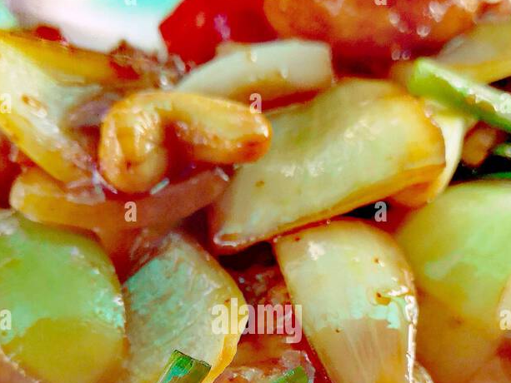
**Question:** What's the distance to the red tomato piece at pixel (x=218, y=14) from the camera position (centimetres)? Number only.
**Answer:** 25.4

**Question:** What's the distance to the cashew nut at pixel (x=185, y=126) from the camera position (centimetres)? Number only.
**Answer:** 21.3

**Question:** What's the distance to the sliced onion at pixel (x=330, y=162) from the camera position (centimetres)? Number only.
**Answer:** 21.8

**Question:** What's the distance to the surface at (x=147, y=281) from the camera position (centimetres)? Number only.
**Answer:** 22.0

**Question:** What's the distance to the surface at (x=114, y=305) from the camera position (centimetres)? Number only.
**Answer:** 21.4

